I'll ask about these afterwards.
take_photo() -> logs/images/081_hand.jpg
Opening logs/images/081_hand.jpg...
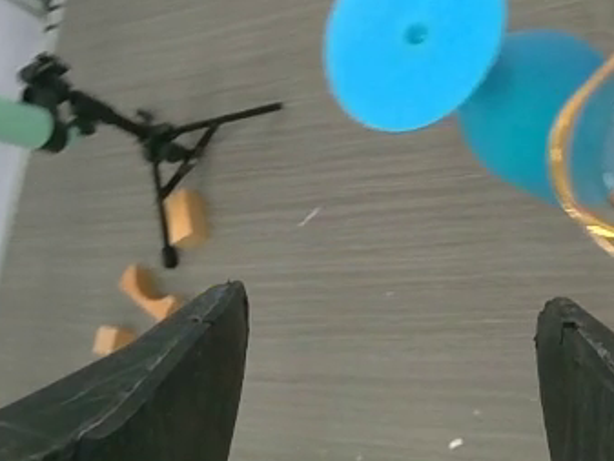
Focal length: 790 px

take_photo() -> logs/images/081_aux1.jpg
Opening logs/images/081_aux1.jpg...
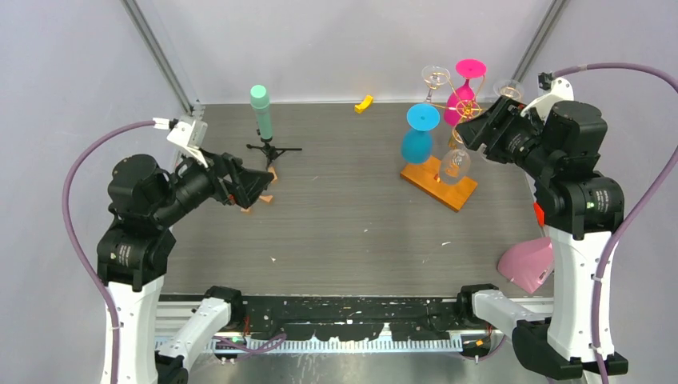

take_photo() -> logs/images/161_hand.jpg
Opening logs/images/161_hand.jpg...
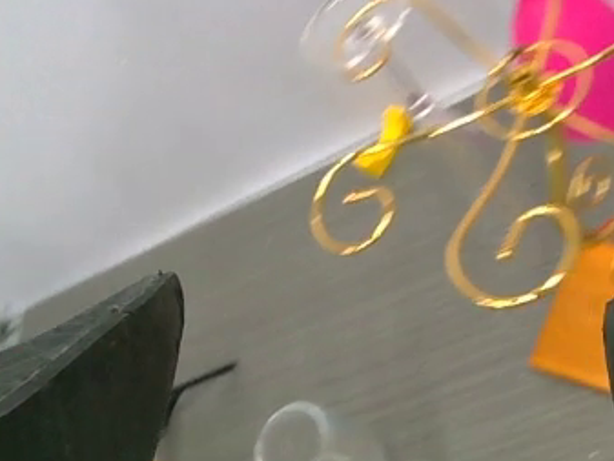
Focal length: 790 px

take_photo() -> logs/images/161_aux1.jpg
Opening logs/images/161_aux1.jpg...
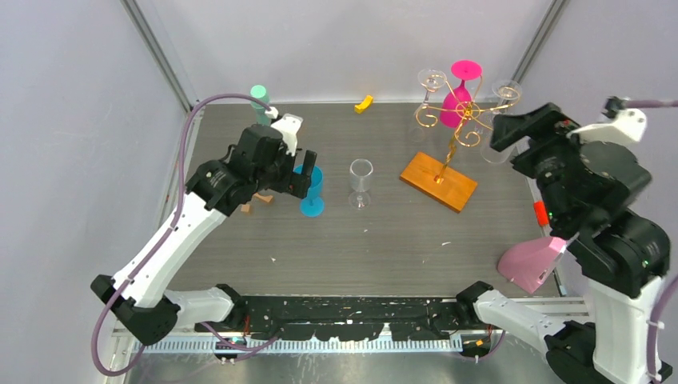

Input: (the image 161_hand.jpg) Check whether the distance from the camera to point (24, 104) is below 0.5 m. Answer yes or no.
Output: No
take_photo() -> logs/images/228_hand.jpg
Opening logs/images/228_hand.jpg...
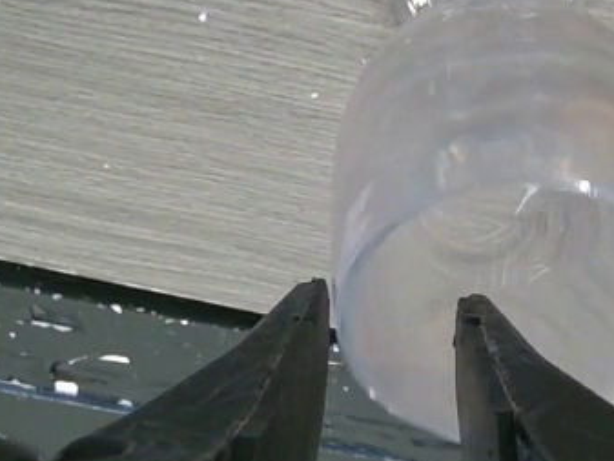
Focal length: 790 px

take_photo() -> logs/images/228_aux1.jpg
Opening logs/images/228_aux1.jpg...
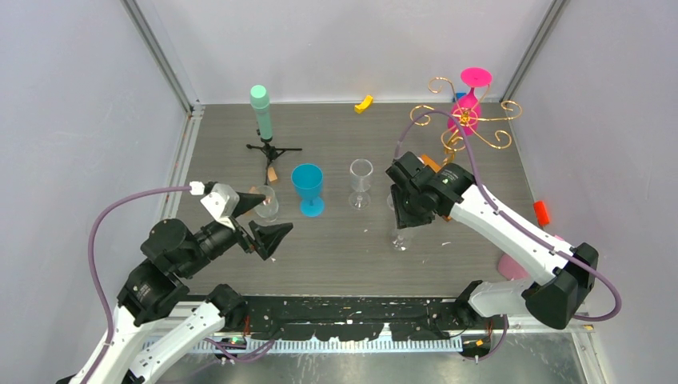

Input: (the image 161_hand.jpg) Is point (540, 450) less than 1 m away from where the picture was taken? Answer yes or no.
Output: Yes
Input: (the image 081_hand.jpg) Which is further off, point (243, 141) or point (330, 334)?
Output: Point (243, 141)
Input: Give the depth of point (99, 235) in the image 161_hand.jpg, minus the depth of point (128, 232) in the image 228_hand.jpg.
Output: 0.691 m
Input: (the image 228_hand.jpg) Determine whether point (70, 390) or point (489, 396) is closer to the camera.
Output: Point (489, 396)
